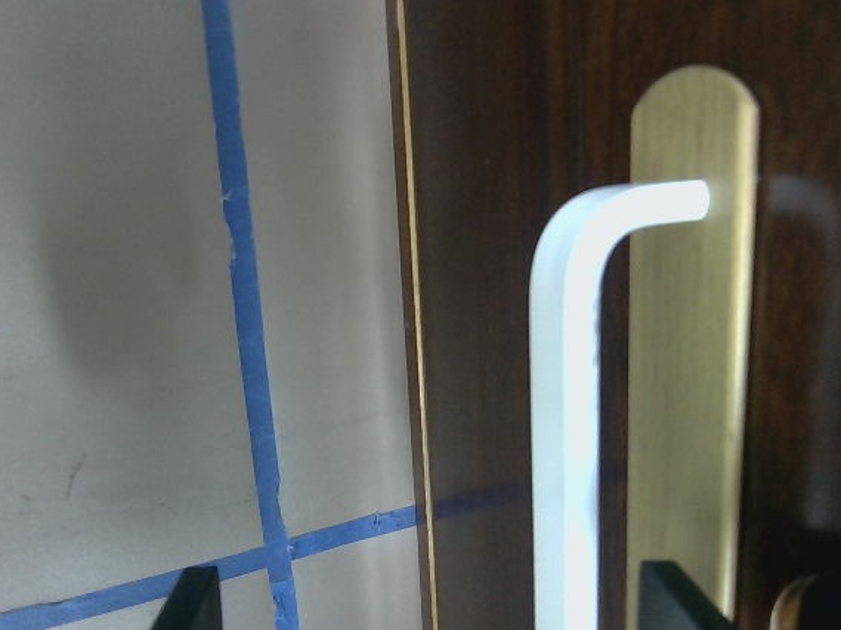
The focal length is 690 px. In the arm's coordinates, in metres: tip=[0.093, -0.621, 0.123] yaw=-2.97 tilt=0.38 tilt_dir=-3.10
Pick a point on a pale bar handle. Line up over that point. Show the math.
Pale bar handle: at (568, 420)
Where the gripper would land: (290, 430)
Error right in the picture ~ 0.016 m
Error up in the picture ~ 0.044 m
Picture right, in the arm's axes = (cos(yaw), sin(yaw)) = (cos(-2.97), sin(-2.97)) = (-0.985, -0.171)
Picture up, in the arm's axes = (-sin(yaw), cos(yaw)) = (0.171, -0.985)
Move = error right * picture right + error up * picture up = 0.016 * (-0.985, -0.171) + 0.044 * (0.171, -0.985) = (-0.008, -0.046) m
New position = tip + move = (0.093, -0.621) + (-0.008, -0.046) = (0.085, -0.667) m
Distance to move = sqrt((-0.008)**2 + (-0.046)**2) = 0.047 m
Already lined up (within 0.02 m)? 0.047 >= 0.02, so no
